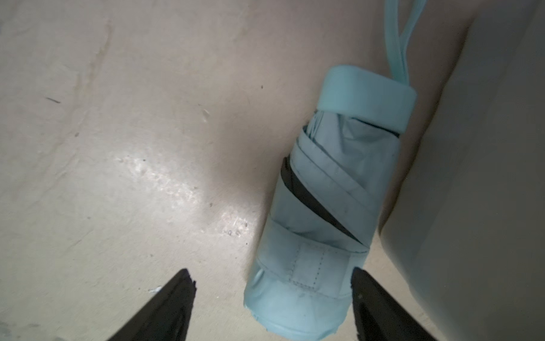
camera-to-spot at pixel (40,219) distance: 13cm
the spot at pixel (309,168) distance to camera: 12cm
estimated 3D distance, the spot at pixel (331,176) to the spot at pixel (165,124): 11cm
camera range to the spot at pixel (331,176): 11cm
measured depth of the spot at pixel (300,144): 13cm
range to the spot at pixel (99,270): 14cm
